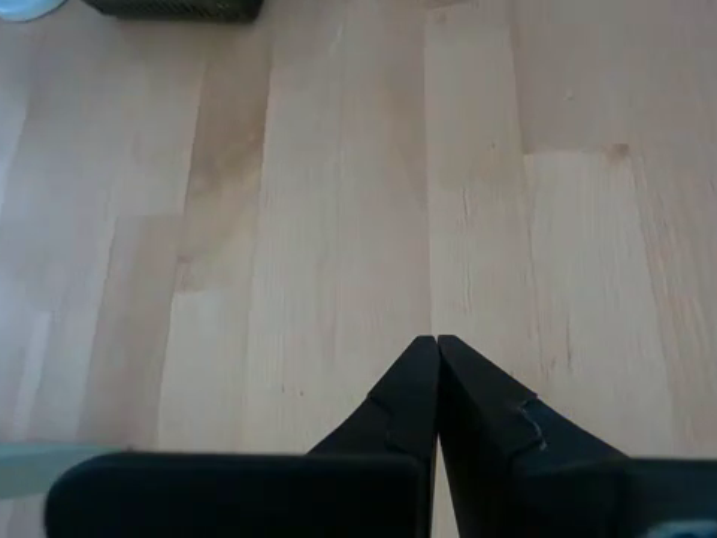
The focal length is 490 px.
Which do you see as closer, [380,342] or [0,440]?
[380,342]

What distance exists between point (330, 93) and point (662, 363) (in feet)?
0.70

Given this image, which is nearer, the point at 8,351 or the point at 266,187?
the point at 266,187

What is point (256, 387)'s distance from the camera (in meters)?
0.24

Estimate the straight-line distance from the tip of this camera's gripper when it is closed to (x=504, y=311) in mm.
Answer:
113

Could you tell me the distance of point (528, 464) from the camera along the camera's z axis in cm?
5.5

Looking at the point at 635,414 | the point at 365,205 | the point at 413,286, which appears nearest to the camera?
the point at 635,414

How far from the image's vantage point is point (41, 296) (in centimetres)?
29.6

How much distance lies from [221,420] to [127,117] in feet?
0.68

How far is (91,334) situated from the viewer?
10.88 inches

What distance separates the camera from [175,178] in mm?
292

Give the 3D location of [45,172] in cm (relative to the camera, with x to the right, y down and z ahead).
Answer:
(-20.4, -6.3, 32.7)

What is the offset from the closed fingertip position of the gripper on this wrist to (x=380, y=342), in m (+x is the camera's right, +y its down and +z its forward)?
(-0.007, 0.014, 0.115)

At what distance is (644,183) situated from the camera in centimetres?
20.8

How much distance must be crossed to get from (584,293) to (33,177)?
0.34m

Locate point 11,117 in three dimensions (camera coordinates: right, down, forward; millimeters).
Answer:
(-244, -107, 355)

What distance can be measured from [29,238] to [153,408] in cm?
15.0

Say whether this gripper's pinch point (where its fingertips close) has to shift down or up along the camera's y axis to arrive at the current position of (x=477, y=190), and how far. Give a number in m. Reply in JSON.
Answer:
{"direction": "up", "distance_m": 0.058}

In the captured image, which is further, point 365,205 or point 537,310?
point 365,205

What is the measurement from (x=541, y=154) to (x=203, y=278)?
185 millimetres

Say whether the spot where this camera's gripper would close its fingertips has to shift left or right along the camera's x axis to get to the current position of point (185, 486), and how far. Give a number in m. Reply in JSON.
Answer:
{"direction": "left", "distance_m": 0.030}

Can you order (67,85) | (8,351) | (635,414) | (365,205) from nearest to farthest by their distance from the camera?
(635,414), (365,205), (8,351), (67,85)

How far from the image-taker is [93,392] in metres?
0.27

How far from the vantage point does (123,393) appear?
0.26m

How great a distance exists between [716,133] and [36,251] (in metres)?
0.38

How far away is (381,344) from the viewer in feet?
0.73

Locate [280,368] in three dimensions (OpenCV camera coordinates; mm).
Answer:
(-37, 48, 236)
